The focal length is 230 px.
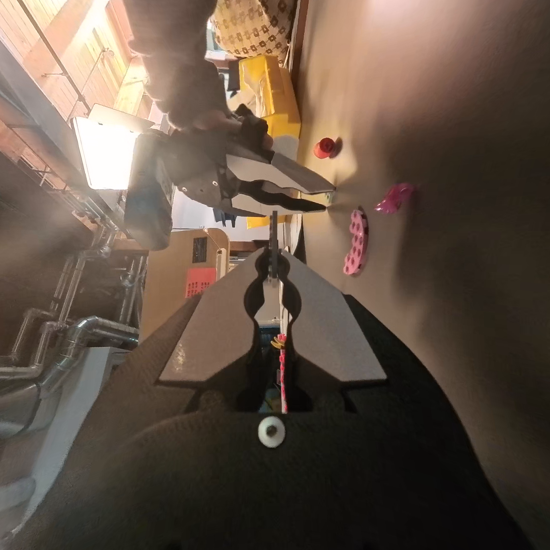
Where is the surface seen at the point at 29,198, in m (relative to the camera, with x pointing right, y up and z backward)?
(-2.393, 0.743, -2.253)

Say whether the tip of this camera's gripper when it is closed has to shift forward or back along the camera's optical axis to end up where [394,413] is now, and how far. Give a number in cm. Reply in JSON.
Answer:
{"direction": "back", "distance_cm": 9.5}

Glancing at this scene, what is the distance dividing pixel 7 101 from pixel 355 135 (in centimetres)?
292.4

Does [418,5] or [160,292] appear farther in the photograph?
[160,292]

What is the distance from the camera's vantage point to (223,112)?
22.7 centimetres

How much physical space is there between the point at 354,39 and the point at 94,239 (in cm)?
363.3

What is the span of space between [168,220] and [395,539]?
0.228 meters

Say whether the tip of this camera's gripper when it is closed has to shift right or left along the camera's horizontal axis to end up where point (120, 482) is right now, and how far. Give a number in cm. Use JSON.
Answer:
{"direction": "left", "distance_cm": 2.9}

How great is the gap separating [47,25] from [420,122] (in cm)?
521.1

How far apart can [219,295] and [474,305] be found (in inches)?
3.61

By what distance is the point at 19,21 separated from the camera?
2.602 meters

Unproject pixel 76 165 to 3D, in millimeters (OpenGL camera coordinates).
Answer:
(-2040, 1128, -2369)

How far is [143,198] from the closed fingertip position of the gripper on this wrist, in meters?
0.123

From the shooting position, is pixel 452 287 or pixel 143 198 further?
pixel 143 198

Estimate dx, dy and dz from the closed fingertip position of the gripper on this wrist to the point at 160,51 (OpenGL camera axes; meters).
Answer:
(-0.097, 0.174, -0.043)

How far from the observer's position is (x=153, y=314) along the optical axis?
0.595 m

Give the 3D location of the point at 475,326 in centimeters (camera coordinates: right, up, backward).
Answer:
(6.7, -1.7, -7.7)

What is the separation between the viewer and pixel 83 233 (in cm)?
288.1

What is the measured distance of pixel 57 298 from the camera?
263.3 cm

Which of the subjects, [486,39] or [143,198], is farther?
[143,198]

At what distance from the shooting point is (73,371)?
8.241 ft

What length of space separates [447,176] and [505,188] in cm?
2.4

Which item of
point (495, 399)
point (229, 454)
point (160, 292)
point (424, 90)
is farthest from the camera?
point (160, 292)

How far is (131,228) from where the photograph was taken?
7.16 inches

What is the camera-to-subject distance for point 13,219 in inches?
88.09

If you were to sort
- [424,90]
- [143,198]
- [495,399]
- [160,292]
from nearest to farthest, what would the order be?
1. [495,399]
2. [424,90]
3. [143,198]
4. [160,292]

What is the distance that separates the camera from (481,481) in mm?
47
